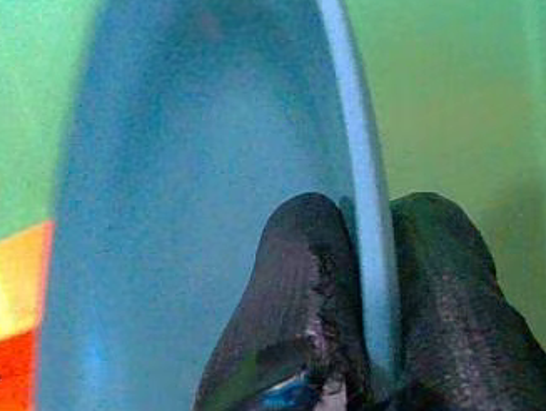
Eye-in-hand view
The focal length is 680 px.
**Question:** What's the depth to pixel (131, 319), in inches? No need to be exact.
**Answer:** 9 in.

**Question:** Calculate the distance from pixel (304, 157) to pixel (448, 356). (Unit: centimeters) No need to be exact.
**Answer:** 7 cm.

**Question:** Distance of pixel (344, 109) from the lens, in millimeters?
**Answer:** 79 mm.

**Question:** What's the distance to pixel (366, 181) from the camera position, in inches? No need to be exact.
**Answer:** 3 in.

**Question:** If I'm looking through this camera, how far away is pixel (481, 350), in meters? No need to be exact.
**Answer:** 0.06 m.

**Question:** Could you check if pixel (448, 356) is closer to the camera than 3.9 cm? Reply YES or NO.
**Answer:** NO.

